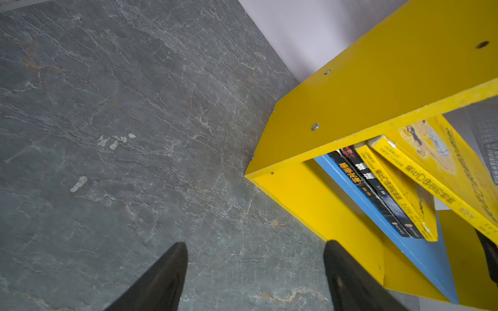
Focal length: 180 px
To bring the tool in line with the black book near [341, 161], nudge it right.
With respect to the gripper tips, the lateral displacement of the yellow book near [424, 148] is 7.7 inches to the right.
Measured against the claw, the blue board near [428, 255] lies right.
In camera coordinates, the blue board has a depth of 13.0 inches.
